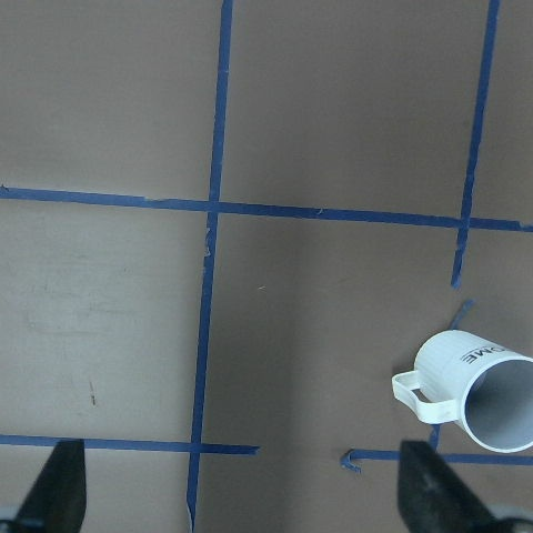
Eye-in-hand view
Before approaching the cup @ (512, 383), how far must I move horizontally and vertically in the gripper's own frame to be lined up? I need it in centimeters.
Shift 26.5 centimeters right and 7.9 centimeters down.
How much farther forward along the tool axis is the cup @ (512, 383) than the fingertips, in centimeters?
29.3 centimeters more.
